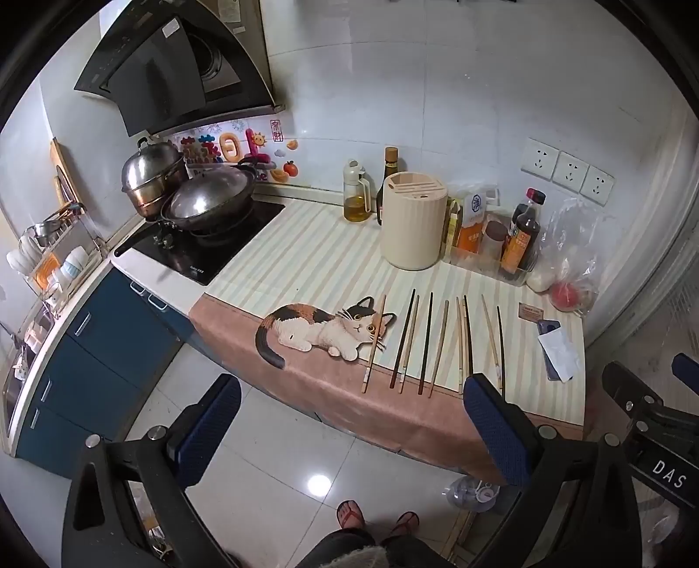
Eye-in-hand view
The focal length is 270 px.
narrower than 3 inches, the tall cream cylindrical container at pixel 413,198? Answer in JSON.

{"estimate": false}

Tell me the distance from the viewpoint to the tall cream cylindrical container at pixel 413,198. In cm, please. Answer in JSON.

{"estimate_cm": 51.9}

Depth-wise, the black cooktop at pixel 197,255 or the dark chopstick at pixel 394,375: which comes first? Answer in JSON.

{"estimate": "dark chopstick"}

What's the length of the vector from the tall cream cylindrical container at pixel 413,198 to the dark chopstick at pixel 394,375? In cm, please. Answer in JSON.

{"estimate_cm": 35.6}

